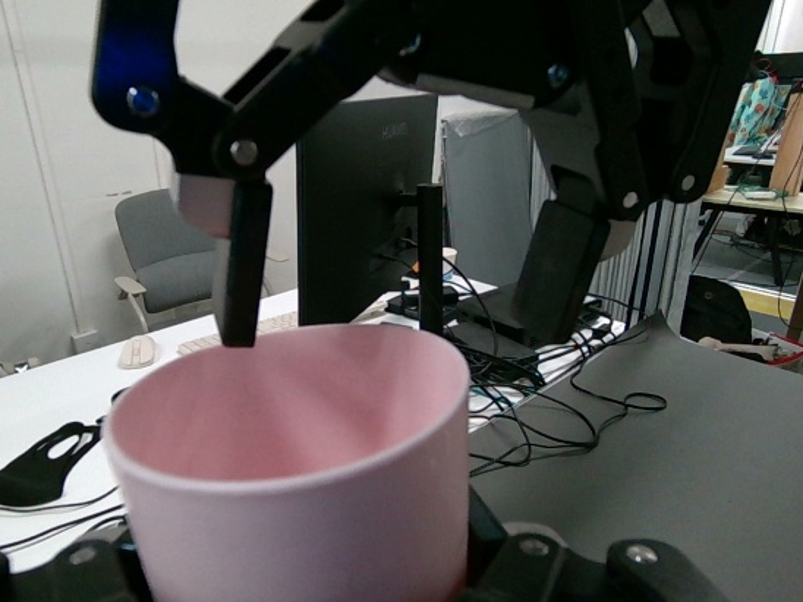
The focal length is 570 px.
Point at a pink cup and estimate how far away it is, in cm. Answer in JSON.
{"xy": [324, 539], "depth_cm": 9.0}
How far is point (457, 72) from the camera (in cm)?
13.9
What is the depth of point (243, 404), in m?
0.147
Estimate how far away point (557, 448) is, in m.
0.781
